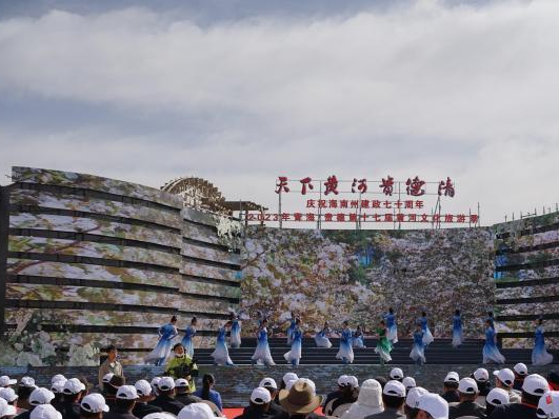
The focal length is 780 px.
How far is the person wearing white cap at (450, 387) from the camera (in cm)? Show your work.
Edge pixels: (450, 371), (450, 403)
Physical size ≈ 39.2 cm
Size in pixels = 403 - 371 = 32 px
Distance = focal length × physical size / size in pixels = 780 × 39.2 / 32 = 955.5 cm
